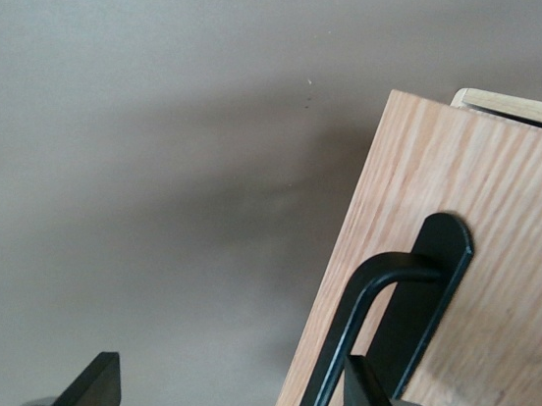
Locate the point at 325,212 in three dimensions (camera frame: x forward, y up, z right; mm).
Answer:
(420, -11, 59)

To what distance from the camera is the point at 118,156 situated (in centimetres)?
34.3

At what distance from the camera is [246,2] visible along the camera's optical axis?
319 mm

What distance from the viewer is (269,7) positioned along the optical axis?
0.325m

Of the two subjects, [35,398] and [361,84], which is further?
[35,398]

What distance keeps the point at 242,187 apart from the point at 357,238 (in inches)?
7.65

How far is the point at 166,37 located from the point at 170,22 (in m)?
0.012

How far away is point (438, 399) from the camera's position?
0.150 meters

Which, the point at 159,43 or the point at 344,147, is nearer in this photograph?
the point at 159,43

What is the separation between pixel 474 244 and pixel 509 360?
0.041m

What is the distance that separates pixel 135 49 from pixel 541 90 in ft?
1.365

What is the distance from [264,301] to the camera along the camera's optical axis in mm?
452

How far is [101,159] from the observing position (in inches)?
13.40

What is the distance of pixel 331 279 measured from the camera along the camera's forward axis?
22.9 centimetres

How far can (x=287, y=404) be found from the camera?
0.837 feet

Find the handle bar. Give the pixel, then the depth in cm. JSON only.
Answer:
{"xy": [348, 342], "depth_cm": 15.5}

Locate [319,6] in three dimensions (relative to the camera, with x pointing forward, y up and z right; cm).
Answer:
(33.4, 16.9, 4.1)

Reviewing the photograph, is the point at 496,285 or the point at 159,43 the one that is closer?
the point at 496,285
